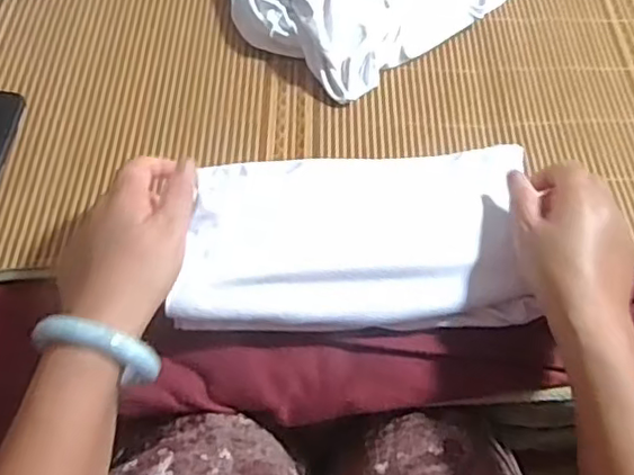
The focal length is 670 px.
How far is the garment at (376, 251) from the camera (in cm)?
51.1
